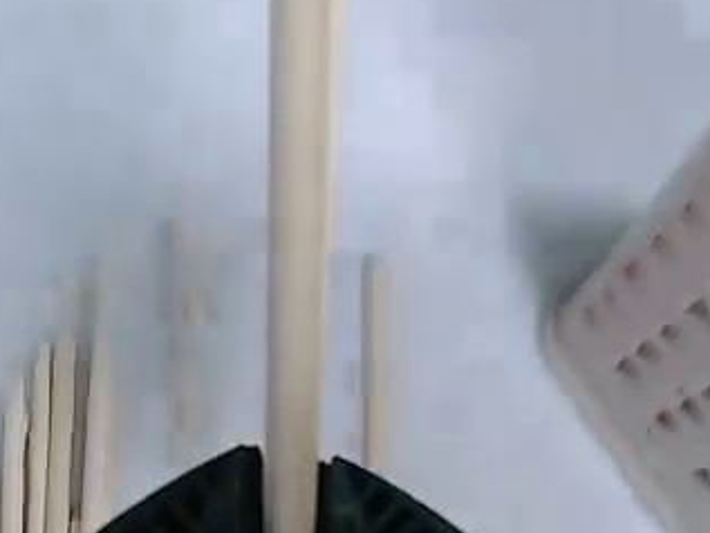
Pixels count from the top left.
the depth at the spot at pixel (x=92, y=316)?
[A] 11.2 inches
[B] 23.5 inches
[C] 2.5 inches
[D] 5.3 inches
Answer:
[A]
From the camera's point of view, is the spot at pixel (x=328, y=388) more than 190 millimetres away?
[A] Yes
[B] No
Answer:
[A]
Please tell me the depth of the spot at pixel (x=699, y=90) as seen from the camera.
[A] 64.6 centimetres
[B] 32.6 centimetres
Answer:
[B]
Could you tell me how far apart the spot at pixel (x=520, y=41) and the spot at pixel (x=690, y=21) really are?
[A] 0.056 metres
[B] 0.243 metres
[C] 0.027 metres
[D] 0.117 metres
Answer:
[A]
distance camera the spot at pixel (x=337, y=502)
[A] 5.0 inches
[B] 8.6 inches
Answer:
[A]
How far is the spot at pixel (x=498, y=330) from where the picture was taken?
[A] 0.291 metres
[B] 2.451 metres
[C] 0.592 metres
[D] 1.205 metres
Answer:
[A]
